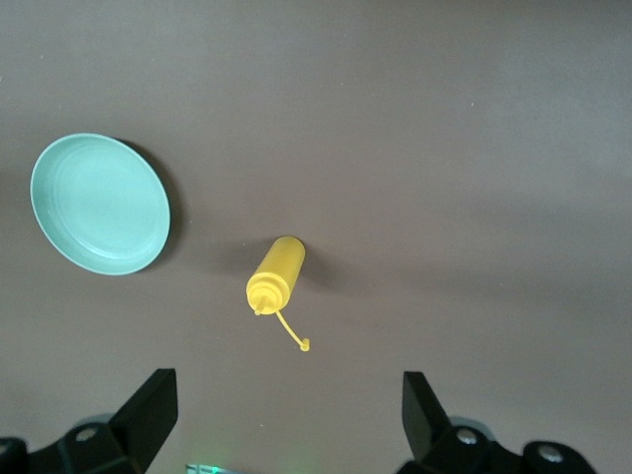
For this image, is point <561, 313> less than 23 cm away from the camera?
A. No B. Yes
A.
For this image, is point <295, 422> less than 30 cm away from the camera?
A. No B. Yes
A.
For this image, is point <463, 231> less than 40 cm away from the camera?
A. Yes B. No
B.
For this image, is point <90, 203> less than 30 cm away from the camera?
A. Yes B. No
B.
For this image, is point <152, 33> less than 100 cm away from the camera?
A. No B. Yes
B.
